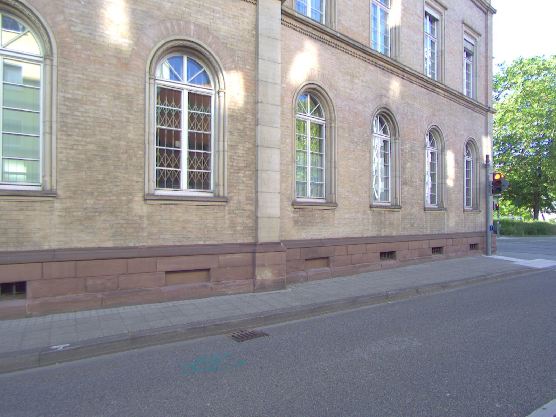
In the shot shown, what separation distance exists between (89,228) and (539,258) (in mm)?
15165

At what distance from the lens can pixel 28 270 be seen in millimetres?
4848

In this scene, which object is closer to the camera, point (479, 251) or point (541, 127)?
point (479, 251)

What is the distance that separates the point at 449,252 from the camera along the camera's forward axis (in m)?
12.8

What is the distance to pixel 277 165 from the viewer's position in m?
7.22

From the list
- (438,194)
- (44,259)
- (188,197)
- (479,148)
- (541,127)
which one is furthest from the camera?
(541,127)

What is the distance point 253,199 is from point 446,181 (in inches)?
356

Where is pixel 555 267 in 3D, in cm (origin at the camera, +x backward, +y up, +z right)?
(-1138, -181, 878)

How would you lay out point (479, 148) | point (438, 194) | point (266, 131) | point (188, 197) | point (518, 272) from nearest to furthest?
1. point (188, 197)
2. point (266, 131)
3. point (518, 272)
4. point (438, 194)
5. point (479, 148)

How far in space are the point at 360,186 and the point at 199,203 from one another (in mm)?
4981

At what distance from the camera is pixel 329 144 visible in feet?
29.0

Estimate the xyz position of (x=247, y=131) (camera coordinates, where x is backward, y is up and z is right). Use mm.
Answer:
(-6862, 1479, -617)

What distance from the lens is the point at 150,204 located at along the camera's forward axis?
19.3 feet

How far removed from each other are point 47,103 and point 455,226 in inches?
529

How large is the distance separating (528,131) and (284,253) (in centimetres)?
2858

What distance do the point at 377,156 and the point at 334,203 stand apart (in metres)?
3.07

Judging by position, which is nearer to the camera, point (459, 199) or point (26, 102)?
point (26, 102)

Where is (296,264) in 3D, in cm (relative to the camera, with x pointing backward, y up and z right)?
(-786, -124, 40)

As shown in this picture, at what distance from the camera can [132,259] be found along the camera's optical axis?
18.5 ft

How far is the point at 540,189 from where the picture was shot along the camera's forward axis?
129 feet

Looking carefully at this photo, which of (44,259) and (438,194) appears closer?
(44,259)

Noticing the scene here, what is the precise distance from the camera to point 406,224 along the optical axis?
36.5 feet

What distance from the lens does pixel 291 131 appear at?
7.94 metres
